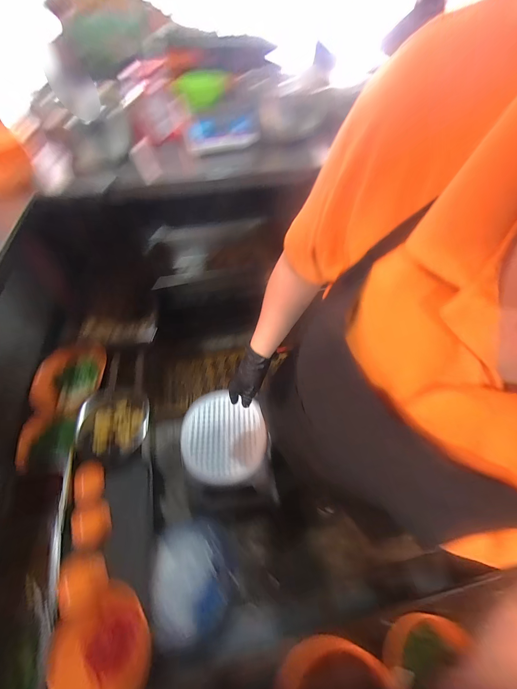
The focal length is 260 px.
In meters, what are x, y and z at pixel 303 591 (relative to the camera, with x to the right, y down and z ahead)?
(0.163, 0.894, 0.959)

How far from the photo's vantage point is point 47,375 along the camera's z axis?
80.2 cm

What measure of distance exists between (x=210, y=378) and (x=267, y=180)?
0.953 meters

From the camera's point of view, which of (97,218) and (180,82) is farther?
(97,218)

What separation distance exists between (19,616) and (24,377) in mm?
560

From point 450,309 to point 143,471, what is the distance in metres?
0.935

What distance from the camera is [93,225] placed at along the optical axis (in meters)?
0.905

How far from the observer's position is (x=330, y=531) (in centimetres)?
112.7

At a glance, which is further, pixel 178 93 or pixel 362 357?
pixel 178 93

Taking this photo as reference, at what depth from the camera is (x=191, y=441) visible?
2.738 ft

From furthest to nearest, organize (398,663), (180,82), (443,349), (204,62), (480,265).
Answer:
(204,62), (180,82), (398,663), (443,349), (480,265)

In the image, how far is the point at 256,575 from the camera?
3.266 ft

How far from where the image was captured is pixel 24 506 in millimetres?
658

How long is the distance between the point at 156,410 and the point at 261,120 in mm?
1184

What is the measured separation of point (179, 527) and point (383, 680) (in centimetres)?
60.4

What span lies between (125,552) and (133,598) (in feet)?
0.582

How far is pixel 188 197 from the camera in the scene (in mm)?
772

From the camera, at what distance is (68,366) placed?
33.32 inches

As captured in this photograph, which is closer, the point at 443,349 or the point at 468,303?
the point at 468,303

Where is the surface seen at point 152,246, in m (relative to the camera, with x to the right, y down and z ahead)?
(-0.483, -0.445, 1.200)

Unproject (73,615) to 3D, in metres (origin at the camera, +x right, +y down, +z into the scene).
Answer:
(-0.372, 0.546, 0.533)

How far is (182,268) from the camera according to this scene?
4.428 feet

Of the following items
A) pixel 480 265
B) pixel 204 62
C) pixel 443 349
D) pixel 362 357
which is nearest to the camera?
pixel 480 265
